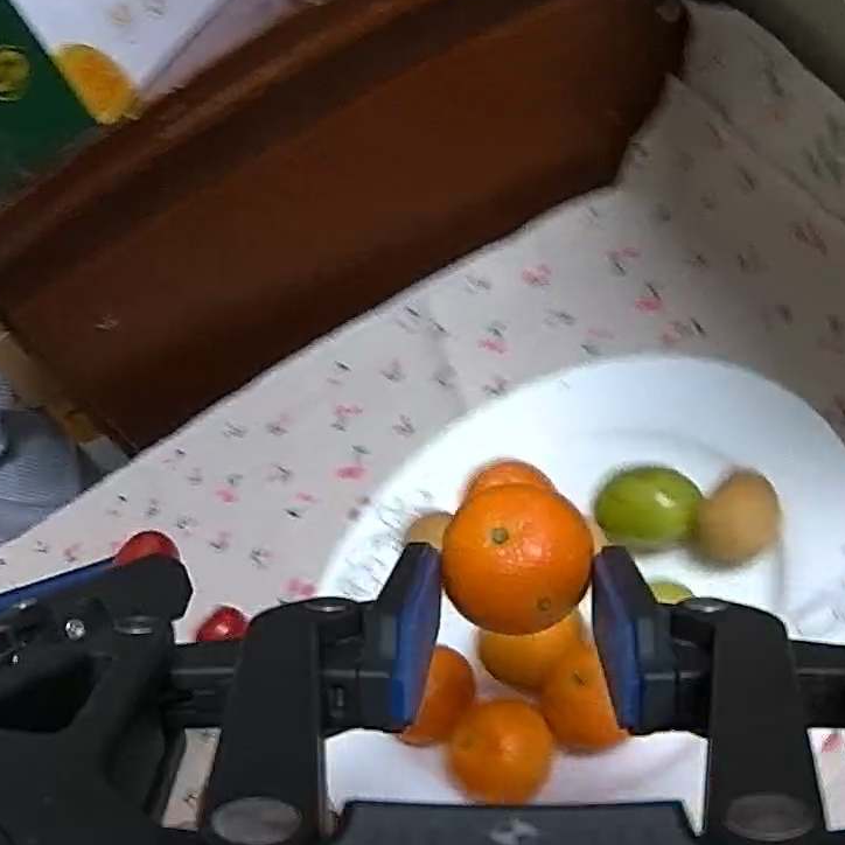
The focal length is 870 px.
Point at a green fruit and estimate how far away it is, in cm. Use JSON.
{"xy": [649, 505], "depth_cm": 27.1}
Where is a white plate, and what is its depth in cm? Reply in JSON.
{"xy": [591, 421], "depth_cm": 33.6}
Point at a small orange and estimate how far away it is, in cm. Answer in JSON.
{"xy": [500, 753], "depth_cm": 22.7}
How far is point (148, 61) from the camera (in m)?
0.452
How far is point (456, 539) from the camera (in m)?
0.145
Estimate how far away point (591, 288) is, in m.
0.409
